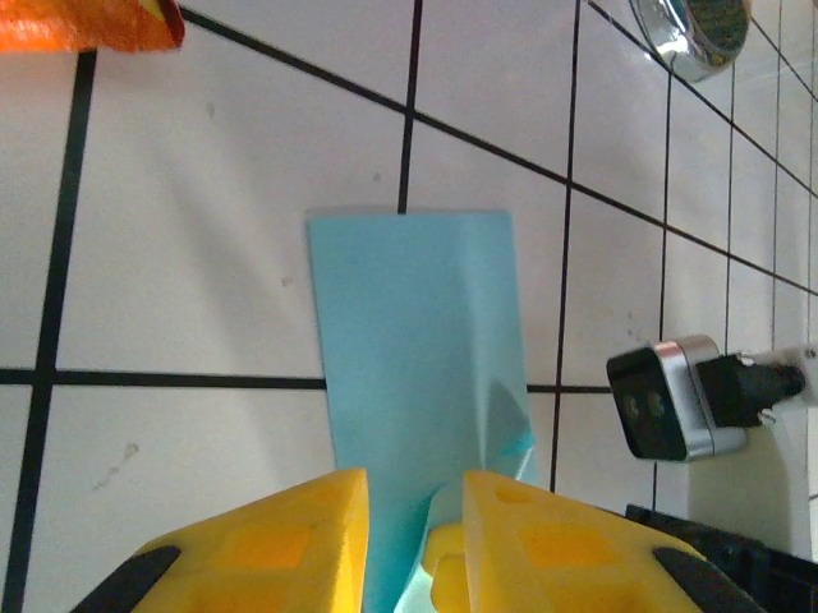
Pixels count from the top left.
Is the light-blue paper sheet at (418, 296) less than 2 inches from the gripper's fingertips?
No
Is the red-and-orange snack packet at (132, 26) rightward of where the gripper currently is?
No
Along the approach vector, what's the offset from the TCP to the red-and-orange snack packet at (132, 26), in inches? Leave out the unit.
2.5
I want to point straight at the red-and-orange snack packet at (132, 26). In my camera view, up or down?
up
